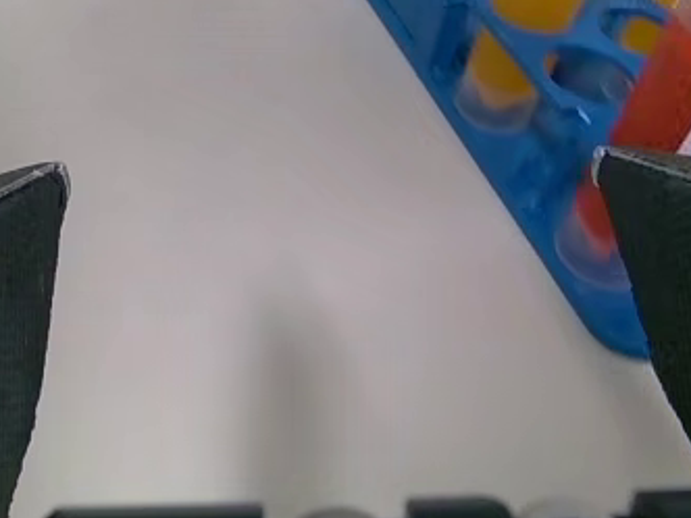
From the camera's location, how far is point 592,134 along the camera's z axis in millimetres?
218

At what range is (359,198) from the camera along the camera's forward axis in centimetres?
24.4

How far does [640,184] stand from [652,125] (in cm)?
11.6

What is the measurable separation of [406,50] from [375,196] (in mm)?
75

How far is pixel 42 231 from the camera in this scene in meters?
0.093

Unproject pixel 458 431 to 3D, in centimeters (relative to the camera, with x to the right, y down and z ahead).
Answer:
(2.6, 3.9, 19.7)

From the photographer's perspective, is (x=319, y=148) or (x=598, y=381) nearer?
(x=598, y=381)

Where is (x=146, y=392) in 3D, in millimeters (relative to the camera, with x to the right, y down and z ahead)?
(-45, 30, 186)

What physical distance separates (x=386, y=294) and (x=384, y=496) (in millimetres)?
56

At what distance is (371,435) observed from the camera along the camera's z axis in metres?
0.192

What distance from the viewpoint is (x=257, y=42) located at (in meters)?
0.287

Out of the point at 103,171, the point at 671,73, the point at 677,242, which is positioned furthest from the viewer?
the point at 103,171

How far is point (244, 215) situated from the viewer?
22.9 centimetres

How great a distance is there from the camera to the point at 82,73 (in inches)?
10.03

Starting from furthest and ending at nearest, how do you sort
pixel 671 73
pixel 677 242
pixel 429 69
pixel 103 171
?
pixel 429 69
pixel 103 171
pixel 671 73
pixel 677 242

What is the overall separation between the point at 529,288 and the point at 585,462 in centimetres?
5.2

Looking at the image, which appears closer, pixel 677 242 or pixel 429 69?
pixel 677 242

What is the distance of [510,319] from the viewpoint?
8.85 inches

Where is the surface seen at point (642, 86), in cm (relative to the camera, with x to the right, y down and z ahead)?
(7.2, -4.3, 20.5)

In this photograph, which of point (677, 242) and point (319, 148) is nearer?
point (677, 242)

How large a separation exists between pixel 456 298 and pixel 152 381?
0.084 m

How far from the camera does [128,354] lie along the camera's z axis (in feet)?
0.627

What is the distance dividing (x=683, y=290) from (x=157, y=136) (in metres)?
0.184
